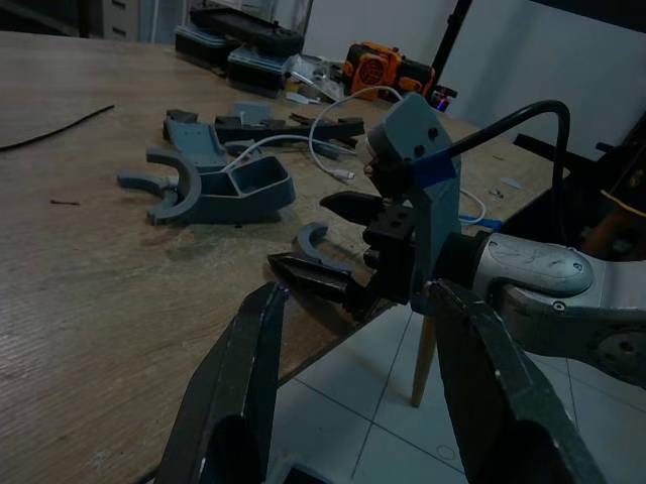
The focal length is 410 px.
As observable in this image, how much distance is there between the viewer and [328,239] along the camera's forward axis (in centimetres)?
36.0

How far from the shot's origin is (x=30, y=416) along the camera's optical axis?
176 millimetres

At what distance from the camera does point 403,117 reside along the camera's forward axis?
0.221m

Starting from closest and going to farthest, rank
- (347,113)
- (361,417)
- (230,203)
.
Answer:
(230,203)
(347,113)
(361,417)

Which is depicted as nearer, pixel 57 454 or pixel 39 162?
pixel 57 454

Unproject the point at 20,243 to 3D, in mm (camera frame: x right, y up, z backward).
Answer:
(-193, -1, -255)

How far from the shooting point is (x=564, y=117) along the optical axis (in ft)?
0.732

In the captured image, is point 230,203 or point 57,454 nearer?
point 57,454

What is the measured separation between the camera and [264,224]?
13.98 inches

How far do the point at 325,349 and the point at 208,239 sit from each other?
0.125 metres

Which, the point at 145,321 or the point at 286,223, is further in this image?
the point at 286,223

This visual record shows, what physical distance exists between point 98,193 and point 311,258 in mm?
179

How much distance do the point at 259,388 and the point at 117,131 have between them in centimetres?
42.5

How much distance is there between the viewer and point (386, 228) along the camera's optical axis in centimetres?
26.5

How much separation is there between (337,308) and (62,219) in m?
0.202

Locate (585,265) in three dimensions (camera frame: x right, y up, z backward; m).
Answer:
(0.143, -0.013, -0.232)

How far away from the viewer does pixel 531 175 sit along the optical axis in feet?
2.373

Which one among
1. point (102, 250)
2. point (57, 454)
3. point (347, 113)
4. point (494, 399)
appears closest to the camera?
point (494, 399)

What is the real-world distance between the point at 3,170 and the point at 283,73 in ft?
1.427

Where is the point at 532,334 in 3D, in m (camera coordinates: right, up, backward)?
(0.116, -0.053, -0.237)

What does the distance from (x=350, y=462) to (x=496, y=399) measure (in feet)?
3.217

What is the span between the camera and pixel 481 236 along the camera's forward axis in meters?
0.256

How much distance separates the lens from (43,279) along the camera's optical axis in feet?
0.779
